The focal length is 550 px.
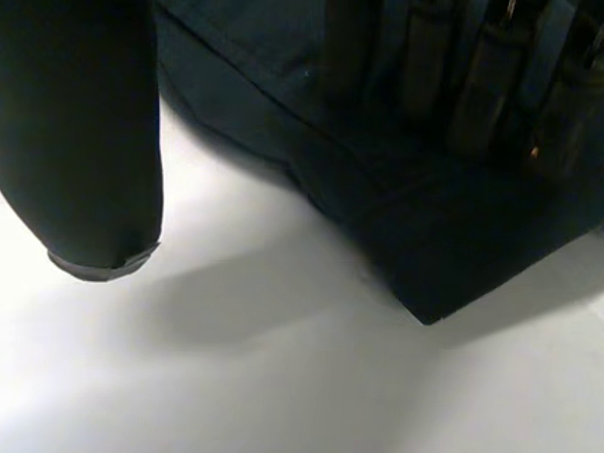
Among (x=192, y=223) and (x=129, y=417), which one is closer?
(x=129, y=417)

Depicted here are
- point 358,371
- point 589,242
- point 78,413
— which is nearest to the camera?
point 78,413

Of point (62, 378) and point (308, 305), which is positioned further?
point (308, 305)

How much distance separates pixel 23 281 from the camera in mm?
140

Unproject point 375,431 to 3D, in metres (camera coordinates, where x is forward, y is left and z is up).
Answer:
(0.138, -0.019, -0.052)

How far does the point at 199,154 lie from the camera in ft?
0.604

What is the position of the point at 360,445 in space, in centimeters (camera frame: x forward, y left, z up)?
(13.4, -1.4, -5.4)

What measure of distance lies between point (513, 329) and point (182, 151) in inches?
4.82

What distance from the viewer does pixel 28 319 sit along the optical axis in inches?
5.28

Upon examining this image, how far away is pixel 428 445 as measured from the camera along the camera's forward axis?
13.9cm

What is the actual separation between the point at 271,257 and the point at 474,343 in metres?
0.067

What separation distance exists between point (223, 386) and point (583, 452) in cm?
10.4

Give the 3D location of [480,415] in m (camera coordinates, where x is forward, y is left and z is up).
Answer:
(0.149, -0.050, -0.053)

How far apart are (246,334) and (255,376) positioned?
0.48 inches

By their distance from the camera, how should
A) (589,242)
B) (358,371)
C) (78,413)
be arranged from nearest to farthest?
(78,413), (358,371), (589,242)

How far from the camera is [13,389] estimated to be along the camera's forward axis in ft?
0.403

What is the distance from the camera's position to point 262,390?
0.137 meters

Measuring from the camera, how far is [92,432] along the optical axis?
12.1 cm

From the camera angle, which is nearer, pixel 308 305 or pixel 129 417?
pixel 129 417

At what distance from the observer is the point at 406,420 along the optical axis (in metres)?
0.142

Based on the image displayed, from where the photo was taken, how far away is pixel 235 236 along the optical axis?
16.8cm

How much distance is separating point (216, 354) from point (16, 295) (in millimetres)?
49

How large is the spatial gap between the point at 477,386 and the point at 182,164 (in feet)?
0.372
